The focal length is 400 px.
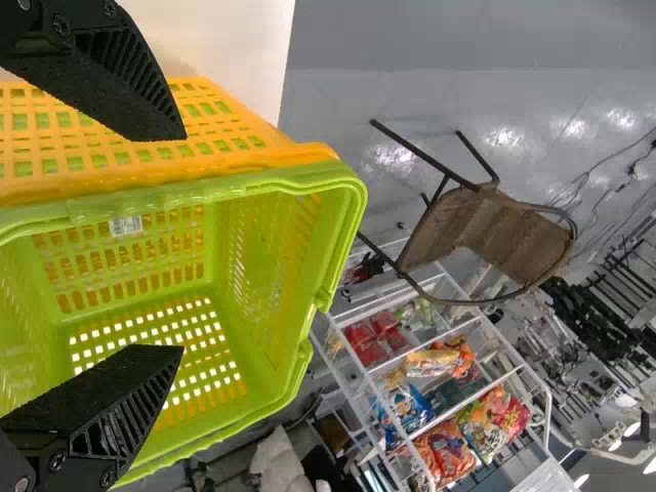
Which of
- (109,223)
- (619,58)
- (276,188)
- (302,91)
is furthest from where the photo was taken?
(619,58)

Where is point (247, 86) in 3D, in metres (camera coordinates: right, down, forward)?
(-0.083, -0.162, 0.417)

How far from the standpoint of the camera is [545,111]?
2.203 meters

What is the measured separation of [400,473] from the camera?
1.574 metres

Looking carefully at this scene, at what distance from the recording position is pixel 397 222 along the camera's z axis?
2.222m

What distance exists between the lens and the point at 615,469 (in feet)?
22.936

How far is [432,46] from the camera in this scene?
57.51 inches

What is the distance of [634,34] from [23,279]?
282.6 centimetres

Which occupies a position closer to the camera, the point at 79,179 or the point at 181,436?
the point at 79,179

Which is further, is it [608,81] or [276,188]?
[608,81]

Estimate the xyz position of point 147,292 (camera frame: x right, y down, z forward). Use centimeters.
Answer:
(-22.8, 6.4, 50.8)

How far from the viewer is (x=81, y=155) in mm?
219

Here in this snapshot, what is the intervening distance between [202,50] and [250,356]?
0.350 metres

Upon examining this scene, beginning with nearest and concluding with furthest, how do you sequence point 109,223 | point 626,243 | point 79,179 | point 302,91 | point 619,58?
point 79,179 < point 109,223 < point 302,91 < point 619,58 < point 626,243

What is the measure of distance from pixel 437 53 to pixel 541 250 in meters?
0.886

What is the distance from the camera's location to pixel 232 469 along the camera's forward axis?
3276 millimetres

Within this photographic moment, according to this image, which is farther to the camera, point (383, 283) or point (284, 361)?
point (383, 283)

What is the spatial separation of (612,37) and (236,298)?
245.2 cm

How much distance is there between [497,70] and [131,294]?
1786mm

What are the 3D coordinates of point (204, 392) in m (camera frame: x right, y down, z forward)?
(-0.144, 0.176, 0.471)

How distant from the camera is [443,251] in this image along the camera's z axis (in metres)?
1.776

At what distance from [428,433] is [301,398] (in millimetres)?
2020

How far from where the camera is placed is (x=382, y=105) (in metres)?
1.551
